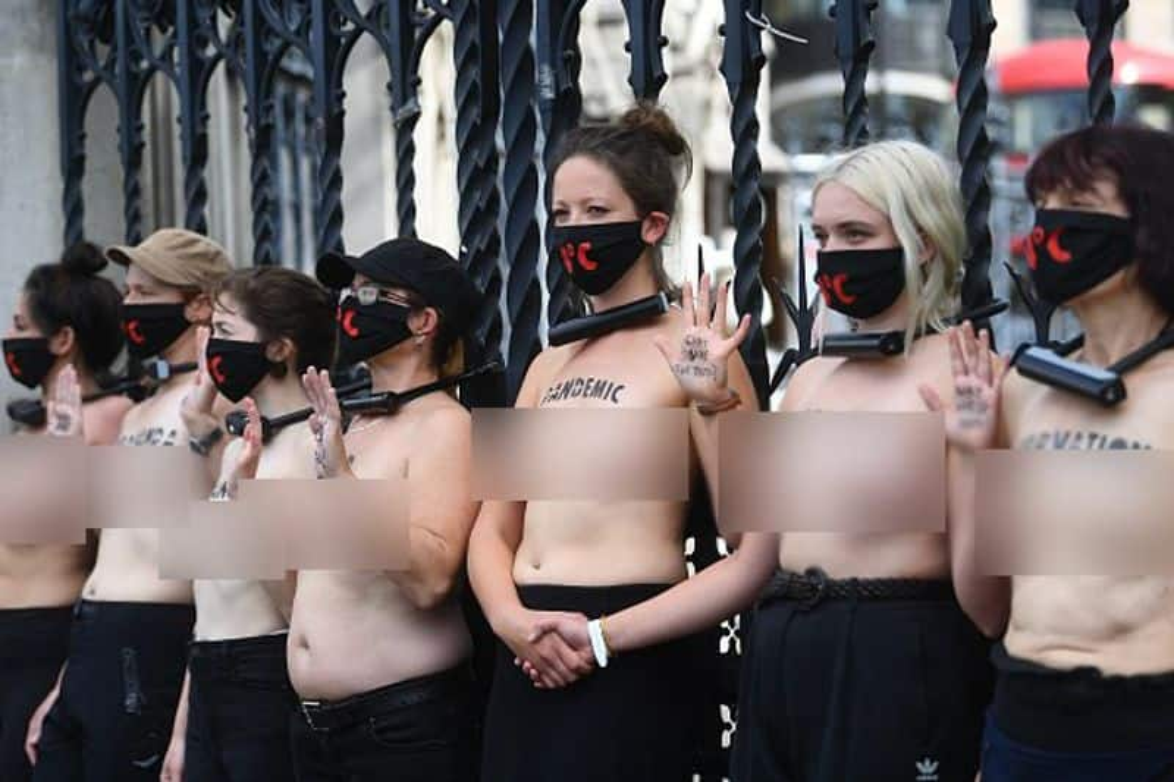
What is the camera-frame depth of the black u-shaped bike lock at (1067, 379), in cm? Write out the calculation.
Opposite edges: (1013, 354), (1126, 395)
True size across the line of sight ≈ 21.3 cm
Apparent size = √((1126 - 1013)² + (395 - 354)²) = 120 px
Focal length ≈ 2030 px
Depth = focal length × true size / apparent size = 2030 × 21.3 / 120 = 360.3 cm
